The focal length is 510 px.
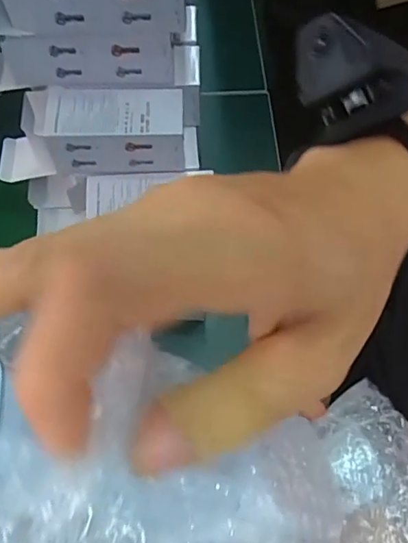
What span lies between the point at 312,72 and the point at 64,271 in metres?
0.14

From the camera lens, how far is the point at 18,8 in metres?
0.53

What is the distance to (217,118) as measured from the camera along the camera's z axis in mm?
816

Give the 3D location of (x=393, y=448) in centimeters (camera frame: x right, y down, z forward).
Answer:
(8.9, 8.3, 24.1)

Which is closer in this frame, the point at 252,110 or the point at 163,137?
the point at 163,137

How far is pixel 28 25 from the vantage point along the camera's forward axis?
54.2cm

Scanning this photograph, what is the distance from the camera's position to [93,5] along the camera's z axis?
515 mm

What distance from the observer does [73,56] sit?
572 millimetres

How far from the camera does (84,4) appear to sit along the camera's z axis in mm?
512

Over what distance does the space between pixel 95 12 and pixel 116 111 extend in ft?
0.35

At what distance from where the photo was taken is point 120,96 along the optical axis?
1.973ft

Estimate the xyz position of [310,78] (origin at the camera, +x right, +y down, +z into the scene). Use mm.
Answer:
(42, -75, 199)

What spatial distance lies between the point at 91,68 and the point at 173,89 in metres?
0.10

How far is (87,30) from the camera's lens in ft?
1.78

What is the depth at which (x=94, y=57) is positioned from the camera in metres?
0.57

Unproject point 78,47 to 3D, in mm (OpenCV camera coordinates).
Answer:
(-138, -247, 563)

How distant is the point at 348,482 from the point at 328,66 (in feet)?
0.60

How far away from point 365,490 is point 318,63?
0.614 ft

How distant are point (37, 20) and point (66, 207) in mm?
234

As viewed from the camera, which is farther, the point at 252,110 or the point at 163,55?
the point at 252,110
